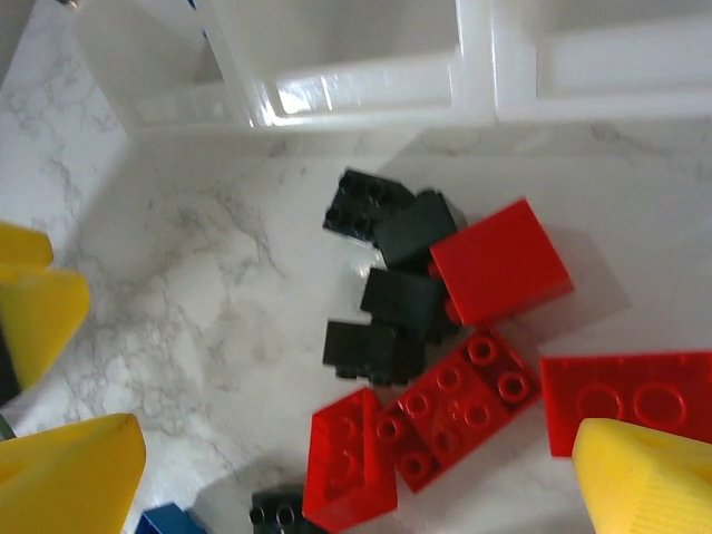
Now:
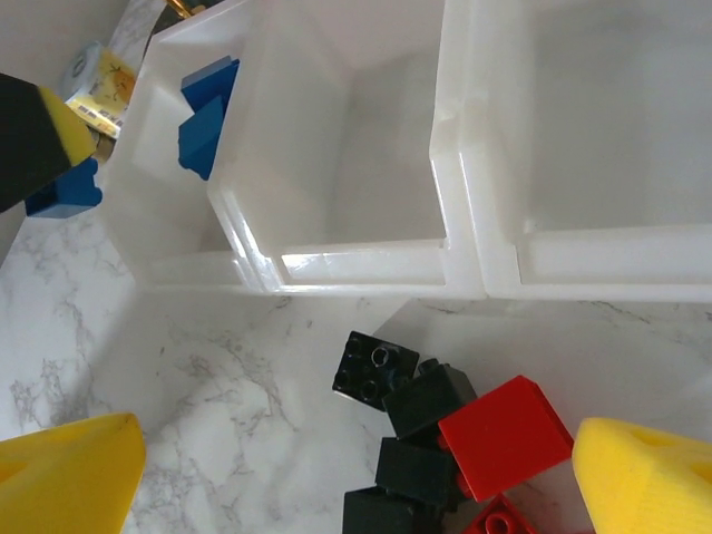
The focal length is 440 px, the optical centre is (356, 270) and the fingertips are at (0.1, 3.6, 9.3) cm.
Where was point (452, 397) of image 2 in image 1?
[447, 222]
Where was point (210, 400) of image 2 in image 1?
[198, 251]
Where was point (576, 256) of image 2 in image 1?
[604, 60]
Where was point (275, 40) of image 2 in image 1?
out of view
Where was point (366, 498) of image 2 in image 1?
[350, 325]
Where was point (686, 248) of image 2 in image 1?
out of view
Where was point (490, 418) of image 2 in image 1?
[485, 241]
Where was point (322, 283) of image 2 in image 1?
[318, 114]
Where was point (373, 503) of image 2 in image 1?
[357, 329]
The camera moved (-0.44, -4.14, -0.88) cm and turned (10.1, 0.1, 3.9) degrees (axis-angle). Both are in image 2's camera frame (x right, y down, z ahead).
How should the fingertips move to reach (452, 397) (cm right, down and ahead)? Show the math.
Same point in image 1: (447, 222)
Lens distortion: small
With the camera's turn undone = (447, 222) rotated by (-10.1, -0.1, -3.9) degrees = (445, 294)
Parallax in y = 294 - 397 = -103 px
Pixels from centre = 294 - 270 = 24 px
Depth = (focal length * move down - pixels from centre * move ahead) / parallax = (440 * (-4.14) - 24 * (-0.88)) / (-103) = (-1821.6 - (-21.12)) / (-103) = -1800.48 / (-103) = 17.5 cm
Right of the camera = (x - centre x) * depth / focal length = (452 - 356) * 17.5 / 440 = 3.8 cm
Down from the camera = (y - centre y) * depth / focal length = (397 - 270) * 17.5 / 440 = 5.1 cm
From the fingertips = (right, down, depth) - fingertips = (3.8, 5.1, 17.5) - (0.1, 3.6, 9.3) = (3.7, 1.5, 8.2) cm
Between the fingers? no
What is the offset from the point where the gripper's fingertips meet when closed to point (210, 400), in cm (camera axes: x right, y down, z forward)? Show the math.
Same point in image 1: (198, 251)
Lens distortion: small
With the camera's turn undone = (198, 251) rotated by (-10.1, -0.1, -3.9) degrees = (197, 340)
Parallax in y = 340 - 400 = -60 px
Pixels from centre = 340 - 270 = 70 px
Depth = (focal length * move down - pixels from centre * move ahead) / parallax = (440 * (-4.14) - 70 * (-0.88)) / (-60) = (-1821.6 - (-61.6)) / (-60) = -1760 / (-60) = 29.3 cm
Right of the camera: about -9.8 cm
Down from the camera: about 8.8 cm
From the fingertips = (right, down, depth) - fingertips = (-9.8, 8.8, 29.3) - (0.1, 3.6, 9.3) = (-9.9, 5.2, 20.0) cm
Between the fingers? no
